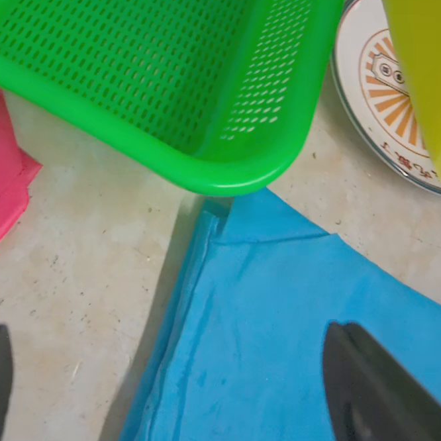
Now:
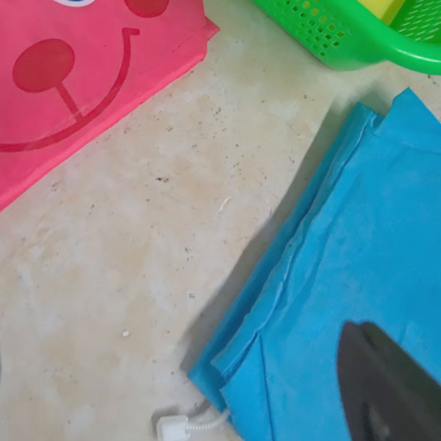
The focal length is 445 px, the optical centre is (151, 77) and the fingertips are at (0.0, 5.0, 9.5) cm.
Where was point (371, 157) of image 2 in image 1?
[220, 269]
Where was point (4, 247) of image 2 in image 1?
out of view
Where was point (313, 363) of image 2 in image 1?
out of view
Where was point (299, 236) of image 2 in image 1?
[156, 392]
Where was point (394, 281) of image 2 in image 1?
[264, 403]
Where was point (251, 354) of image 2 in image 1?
out of view
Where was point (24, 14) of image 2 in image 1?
out of view
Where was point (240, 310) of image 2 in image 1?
out of view
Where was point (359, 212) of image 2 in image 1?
[215, 337]
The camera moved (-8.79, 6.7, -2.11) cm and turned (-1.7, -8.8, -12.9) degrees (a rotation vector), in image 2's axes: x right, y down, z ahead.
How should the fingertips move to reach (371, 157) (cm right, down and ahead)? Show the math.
Same point in image 1: (220, 269)
Lens distortion: small
With the camera's turn undone = (220, 269) rotated by (1.7, 8.8, 12.9) degrees = (246, 277)
Disparity in x = 246 − 371 = -125 px
Pixels from centre = 246 − 151 = 95 px
Depth = (focal length × move right − pixels from centre × move ahead) / disparity = (445 × (-8.79) − 95 × (-2.11)) / (-125) = (-3911.55 − (-200.45)) / (-125) = -3711.1 / (-125) = 29.7 cm
Right of the camera ≈ 14.7 cm
Down from the camera ≈ 4.9 cm
From the fingertips = (right, down, depth) − fingertips = (14.7, 4.9, 29.7) − (0.0, 5.0, 9.5) = (14.7, -0.1, 20.2) cm
Between the fingers? no
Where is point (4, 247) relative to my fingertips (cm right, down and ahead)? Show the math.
Same point in image 1: out of view, so can't triangulate
Estimated depth ≈ 26.4 cm
Right of the camera ≈ -8.8 cm
Down from the camera ≈ 9.4 cm
From the fingertips = (right, down, depth) − fingertips = (-8.8, 9.4, 26.4) − (0.0, 5.0, 9.5) = (-8.8, 4.4, 16.9) cm
Between the fingers? no
